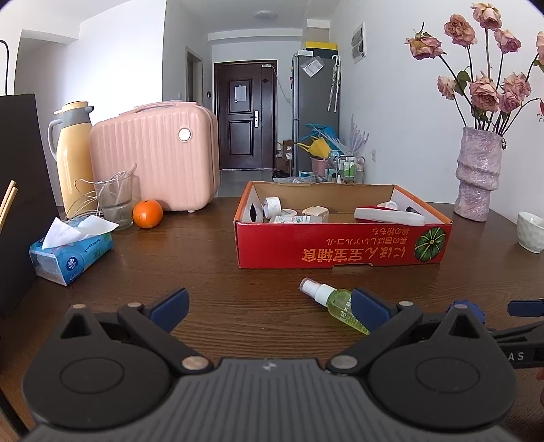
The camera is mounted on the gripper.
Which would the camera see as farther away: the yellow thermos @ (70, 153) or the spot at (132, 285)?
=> yellow thermos @ (70, 153)
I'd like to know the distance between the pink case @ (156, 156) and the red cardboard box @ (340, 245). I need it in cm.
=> 41.0
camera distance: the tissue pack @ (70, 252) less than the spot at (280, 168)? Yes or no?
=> yes
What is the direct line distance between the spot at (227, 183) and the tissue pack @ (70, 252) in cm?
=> 369.9
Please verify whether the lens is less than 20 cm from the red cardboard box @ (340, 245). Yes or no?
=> no
